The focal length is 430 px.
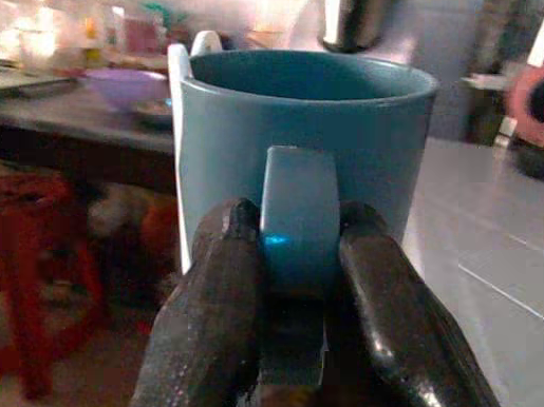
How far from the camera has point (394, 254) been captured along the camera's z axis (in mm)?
72

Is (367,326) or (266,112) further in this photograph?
(266,112)

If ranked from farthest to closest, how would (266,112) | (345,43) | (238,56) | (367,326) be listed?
(345,43) → (238,56) → (266,112) → (367,326)

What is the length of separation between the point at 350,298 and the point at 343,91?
115mm

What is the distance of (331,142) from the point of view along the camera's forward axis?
0.096 metres

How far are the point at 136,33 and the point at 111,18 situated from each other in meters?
0.073

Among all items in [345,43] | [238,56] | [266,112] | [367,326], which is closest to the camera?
[367,326]

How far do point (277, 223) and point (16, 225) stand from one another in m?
0.913

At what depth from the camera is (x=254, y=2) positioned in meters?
1.070

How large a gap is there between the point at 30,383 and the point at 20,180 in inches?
17.50

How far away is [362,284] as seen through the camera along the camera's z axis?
0.217 feet

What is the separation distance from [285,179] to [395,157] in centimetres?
3.8

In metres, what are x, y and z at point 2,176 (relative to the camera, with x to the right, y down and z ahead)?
(-0.622, -0.062, 0.959)

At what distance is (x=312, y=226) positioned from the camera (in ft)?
0.252

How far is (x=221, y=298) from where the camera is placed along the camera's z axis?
0.203ft

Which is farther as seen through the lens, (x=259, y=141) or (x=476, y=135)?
(x=476, y=135)

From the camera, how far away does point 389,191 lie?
0.379 feet

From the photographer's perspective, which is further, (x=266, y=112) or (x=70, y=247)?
(x=70, y=247)

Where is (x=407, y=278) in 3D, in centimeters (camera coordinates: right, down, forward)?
(2.1, 1.2, 6.7)

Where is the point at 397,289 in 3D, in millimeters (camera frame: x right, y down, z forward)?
(19, 13, 64)

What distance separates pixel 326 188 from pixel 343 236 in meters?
0.012

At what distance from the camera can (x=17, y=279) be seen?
0.841m

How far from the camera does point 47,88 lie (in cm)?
83.9
